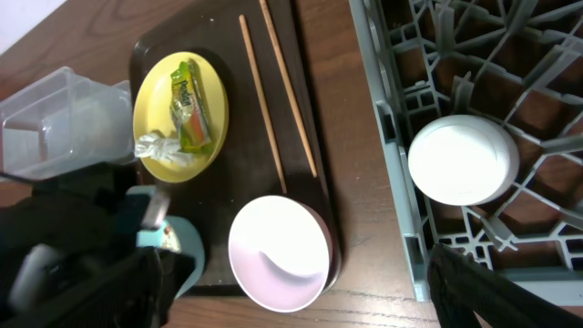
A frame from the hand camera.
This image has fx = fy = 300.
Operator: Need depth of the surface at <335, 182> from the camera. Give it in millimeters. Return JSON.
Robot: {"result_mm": 325}
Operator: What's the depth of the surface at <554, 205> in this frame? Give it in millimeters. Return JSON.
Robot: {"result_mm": 226}
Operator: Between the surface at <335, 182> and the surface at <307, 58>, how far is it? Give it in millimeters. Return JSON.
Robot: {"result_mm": 148}
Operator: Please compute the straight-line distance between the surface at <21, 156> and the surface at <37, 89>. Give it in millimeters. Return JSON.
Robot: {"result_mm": 208}
